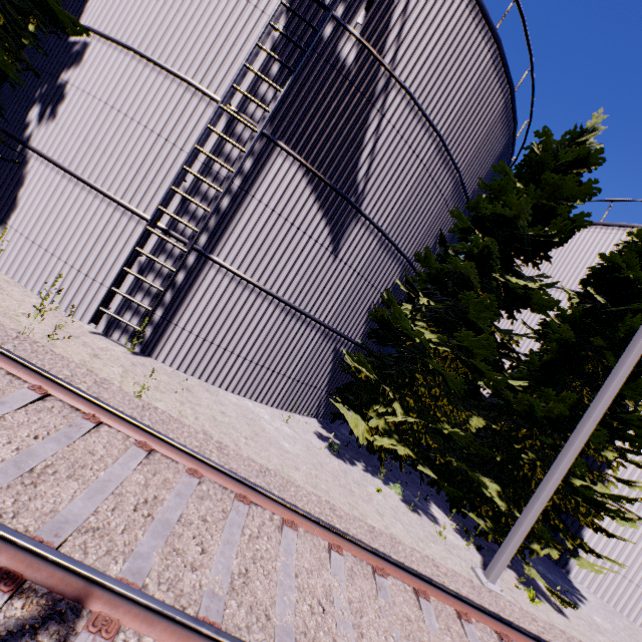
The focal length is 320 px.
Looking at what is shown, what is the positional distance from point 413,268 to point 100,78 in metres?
9.51

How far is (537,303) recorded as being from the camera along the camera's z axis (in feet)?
29.4

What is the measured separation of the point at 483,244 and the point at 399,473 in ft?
24.0

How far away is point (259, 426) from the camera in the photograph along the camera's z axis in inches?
296

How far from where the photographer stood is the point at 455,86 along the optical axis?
28.8 feet

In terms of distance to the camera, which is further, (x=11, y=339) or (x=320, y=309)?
(x=320, y=309)

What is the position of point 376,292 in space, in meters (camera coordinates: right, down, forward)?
(1.71, -0.88, 9.87)

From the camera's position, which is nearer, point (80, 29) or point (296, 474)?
point (296, 474)

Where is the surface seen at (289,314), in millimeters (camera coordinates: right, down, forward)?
(-841, -173, 8539)

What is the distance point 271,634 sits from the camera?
10.1 feet

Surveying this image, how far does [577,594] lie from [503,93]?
14855 mm

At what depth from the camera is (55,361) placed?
525 centimetres

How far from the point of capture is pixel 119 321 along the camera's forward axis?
7426 mm

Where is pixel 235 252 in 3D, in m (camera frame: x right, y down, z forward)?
(-2.06, -1.65, 7.71)

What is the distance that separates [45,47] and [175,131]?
4.54m

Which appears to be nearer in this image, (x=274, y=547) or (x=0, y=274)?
(x=274, y=547)

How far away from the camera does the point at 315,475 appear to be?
6852 millimetres

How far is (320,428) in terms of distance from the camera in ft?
32.2

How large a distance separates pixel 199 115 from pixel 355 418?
27.3 ft

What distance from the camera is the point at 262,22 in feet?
23.6

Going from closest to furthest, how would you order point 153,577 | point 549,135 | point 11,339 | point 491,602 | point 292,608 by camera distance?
point 153,577
point 292,608
point 11,339
point 491,602
point 549,135

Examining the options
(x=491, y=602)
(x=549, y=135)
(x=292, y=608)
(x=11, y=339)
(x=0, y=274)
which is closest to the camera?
(x=292, y=608)

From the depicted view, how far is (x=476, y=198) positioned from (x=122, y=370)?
10812 mm
